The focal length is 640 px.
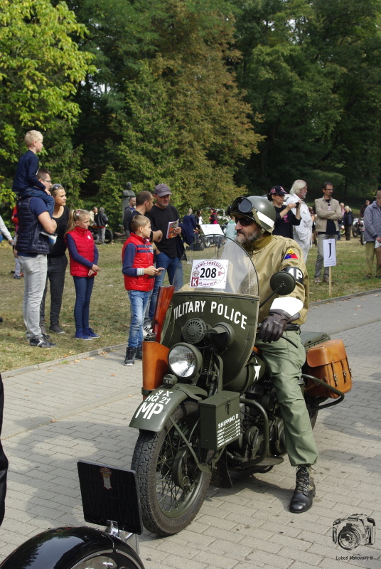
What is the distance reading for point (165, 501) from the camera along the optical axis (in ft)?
12.3

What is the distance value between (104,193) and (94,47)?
8.45 m

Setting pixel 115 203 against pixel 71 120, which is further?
pixel 115 203

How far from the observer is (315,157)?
180 feet

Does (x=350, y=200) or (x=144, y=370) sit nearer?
(x=144, y=370)

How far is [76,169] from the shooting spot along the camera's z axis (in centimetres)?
3694

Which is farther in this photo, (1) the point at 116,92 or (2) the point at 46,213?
(1) the point at 116,92

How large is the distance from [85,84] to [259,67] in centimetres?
1385

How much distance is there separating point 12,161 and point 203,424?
26.1m

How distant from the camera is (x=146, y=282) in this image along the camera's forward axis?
789cm

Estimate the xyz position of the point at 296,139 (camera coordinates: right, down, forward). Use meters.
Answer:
(8.79, -11.97, 53.28)

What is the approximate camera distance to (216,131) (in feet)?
135

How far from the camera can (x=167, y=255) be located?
369 inches

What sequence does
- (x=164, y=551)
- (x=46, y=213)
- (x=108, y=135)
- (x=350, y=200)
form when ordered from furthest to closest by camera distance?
(x=350, y=200)
(x=108, y=135)
(x=46, y=213)
(x=164, y=551)

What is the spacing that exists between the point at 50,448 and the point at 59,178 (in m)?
32.2

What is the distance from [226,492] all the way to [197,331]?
130 cm

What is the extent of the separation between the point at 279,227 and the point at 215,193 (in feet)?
93.3

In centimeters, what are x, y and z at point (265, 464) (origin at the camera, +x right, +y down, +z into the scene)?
(49, 118, 424)

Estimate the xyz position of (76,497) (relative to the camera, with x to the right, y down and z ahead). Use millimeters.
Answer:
(-768, 1432, 4332)

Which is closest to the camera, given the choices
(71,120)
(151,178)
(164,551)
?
(164,551)

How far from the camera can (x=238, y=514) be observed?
406 cm

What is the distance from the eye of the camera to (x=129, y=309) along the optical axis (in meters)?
11.9

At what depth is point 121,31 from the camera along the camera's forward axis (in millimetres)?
37344
